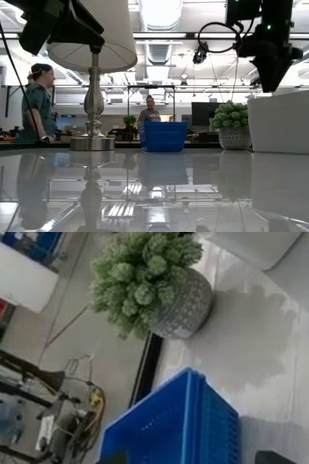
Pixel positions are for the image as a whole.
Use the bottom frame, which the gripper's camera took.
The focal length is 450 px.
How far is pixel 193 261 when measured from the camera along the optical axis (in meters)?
0.53

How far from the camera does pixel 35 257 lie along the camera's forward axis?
507.1 cm

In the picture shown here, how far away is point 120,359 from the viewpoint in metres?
3.19

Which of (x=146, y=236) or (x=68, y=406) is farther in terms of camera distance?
(x=68, y=406)

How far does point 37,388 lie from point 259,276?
3.86 meters

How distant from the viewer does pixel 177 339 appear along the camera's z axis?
57.4cm

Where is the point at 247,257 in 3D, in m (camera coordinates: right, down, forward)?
(0.098, -0.094, 0.480)

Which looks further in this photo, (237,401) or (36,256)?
(36,256)

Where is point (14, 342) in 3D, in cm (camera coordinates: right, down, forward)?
(-166.1, -5.1, 531.2)

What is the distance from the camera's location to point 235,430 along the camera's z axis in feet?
1.31

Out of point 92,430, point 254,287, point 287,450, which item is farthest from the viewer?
point 92,430

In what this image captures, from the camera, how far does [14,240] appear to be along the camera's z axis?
498.7cm

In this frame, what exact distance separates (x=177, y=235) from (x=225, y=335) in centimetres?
13.2

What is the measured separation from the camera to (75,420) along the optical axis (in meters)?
3.44

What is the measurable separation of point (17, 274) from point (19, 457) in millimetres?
2357

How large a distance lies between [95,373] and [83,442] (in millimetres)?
599

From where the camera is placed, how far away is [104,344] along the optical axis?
11.886ft

